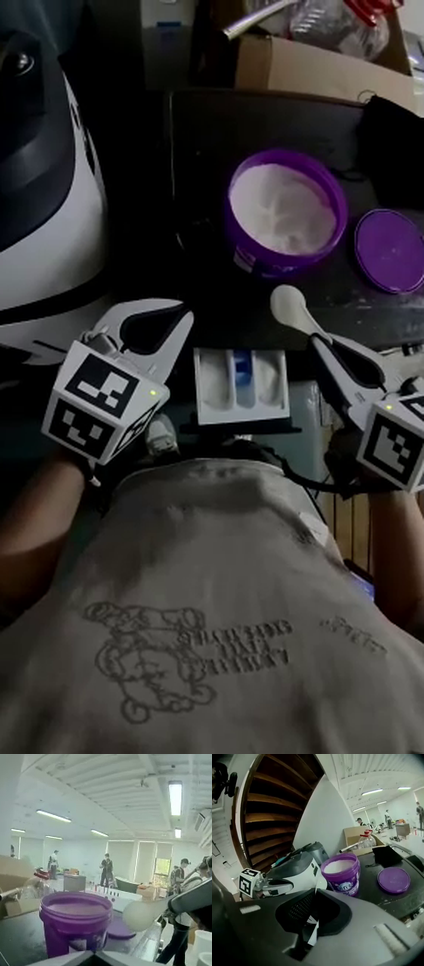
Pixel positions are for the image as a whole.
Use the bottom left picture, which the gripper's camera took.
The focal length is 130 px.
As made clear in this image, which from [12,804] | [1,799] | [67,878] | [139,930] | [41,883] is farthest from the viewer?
[67,878]

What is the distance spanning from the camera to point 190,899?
0.545 ft

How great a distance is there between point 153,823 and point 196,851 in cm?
194.5

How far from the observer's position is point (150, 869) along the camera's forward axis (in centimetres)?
487.2

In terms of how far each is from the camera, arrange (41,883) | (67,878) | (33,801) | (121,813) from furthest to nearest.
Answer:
(67,878)
(121,813)
(33,801)
(41,883)

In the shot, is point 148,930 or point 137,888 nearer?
point 148,930

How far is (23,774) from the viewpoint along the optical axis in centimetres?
170.0

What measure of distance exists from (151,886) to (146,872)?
1.930 feet

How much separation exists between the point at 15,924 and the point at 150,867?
4.93 m

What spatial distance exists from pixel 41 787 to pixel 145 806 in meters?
2.35

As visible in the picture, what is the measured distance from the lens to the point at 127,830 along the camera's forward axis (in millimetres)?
4952

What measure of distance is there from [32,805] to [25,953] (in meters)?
3.96

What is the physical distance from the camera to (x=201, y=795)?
2.15 meters

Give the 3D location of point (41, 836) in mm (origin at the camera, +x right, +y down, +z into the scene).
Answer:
(-2506, -1001, 4879)

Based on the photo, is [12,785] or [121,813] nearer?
[12,785]

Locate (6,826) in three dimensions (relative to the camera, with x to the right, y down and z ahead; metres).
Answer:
(-1.019, -0.392, 1.170)

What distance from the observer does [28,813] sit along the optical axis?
3657 mm

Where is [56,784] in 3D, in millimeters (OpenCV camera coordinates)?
(-896, -1478, 2309)

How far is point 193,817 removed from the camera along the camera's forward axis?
3082 millimetres

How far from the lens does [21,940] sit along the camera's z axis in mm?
303

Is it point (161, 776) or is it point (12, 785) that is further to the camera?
point (161, 776)

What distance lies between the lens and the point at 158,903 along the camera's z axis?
0.19 m

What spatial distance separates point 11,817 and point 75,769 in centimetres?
141.5
